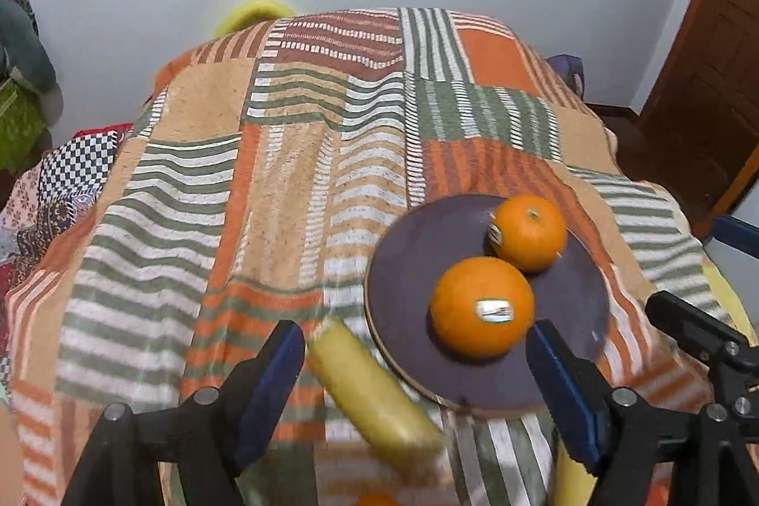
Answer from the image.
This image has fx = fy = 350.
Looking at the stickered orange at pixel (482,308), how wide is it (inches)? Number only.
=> 2.7
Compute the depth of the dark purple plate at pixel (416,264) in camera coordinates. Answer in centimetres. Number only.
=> 27.1
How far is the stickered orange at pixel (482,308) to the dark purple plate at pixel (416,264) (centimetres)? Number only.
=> 7.7
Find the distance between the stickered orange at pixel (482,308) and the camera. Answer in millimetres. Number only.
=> 209
